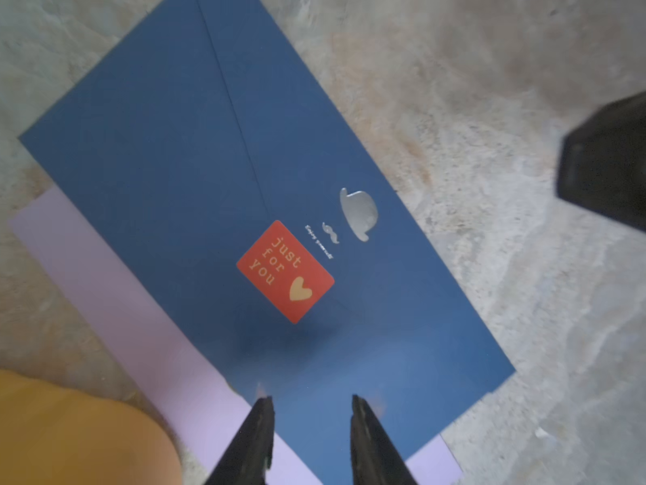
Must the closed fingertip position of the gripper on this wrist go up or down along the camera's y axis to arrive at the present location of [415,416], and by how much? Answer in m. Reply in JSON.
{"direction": "down", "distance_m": 0.029}

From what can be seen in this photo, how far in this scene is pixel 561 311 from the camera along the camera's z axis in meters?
0.138

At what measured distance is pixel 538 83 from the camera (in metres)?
0.124

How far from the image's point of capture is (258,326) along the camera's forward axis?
12.5cm

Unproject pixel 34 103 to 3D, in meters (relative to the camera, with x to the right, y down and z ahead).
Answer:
(-0.118, -0.053, 0.108)

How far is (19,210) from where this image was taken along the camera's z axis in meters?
0.112

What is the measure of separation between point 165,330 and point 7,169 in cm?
9.0

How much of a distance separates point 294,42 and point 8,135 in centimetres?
12.3

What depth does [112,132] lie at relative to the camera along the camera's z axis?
11.1cm

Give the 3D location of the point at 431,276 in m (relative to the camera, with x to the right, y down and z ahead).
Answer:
(0.051, 0.015, 0.129)

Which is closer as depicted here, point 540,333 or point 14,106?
point 14,106

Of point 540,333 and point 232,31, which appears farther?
point 540,333

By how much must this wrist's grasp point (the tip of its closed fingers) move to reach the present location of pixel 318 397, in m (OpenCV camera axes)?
(0.001, 0.018, 0.038)

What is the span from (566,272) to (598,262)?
16mm

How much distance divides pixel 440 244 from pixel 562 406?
0.107m

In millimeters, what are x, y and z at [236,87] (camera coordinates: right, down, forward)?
(-36, -60, 113)

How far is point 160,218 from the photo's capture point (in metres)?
0.117

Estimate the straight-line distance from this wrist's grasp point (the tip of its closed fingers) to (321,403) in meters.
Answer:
0.043

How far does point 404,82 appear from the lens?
12.0cm

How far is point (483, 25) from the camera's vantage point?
12.0cm

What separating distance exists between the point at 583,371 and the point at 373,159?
0.490ft

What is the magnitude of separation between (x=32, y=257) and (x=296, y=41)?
14.3 centimetres

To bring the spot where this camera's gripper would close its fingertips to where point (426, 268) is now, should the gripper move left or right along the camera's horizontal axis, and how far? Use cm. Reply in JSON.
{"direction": "right", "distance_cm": 5.2}

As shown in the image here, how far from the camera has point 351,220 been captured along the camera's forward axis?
12.3 centimetres

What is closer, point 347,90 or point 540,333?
point 347,90
